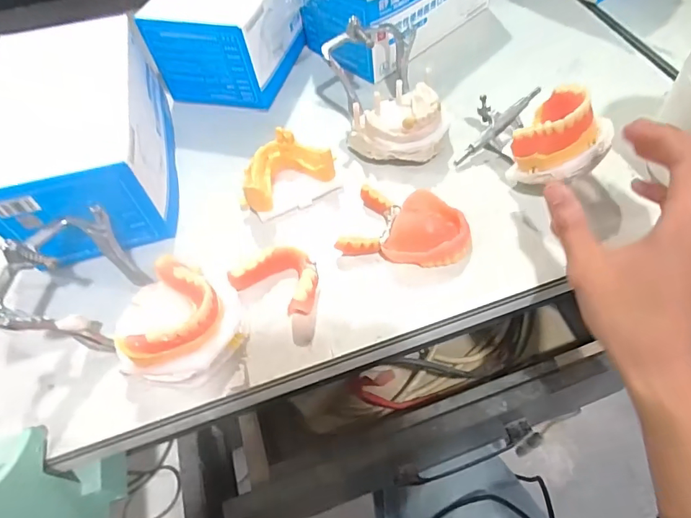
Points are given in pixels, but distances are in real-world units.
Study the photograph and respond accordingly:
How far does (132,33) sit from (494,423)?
1.534ft

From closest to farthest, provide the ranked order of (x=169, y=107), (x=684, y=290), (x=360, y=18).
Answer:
(x=684, y=290), (x=360, y=18), (x=169, y=107)

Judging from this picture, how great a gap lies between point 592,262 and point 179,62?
0.38 m

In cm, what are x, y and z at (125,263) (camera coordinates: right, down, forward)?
(-14.8, 0.3, 33.5)

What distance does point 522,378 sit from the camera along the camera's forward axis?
38.2 centimetres

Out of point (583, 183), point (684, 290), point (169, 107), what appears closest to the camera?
point (684, 290)

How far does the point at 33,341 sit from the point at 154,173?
0.14m

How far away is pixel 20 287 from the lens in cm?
37.2

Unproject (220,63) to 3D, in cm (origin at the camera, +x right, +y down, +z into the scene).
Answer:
(-10.7, -17.1, 42.5)

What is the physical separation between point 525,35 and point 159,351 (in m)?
0.45

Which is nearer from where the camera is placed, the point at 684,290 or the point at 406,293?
the point at 684,290

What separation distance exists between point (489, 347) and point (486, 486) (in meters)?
0.15

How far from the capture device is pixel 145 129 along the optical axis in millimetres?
368

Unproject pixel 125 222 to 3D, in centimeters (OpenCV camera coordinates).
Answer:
(-15.5, -2.6, 35.2)

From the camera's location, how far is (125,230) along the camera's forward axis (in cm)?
35.6

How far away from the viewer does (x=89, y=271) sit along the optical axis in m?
0.37

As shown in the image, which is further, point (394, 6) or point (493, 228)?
point (394, 6)

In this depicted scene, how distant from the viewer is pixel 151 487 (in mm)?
455

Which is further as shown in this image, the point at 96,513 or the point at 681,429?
the point at 96,513

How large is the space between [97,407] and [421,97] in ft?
1.08

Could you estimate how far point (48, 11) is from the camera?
2.138ft

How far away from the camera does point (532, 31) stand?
47.7 centimetres

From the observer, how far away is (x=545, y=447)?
1.01 meters
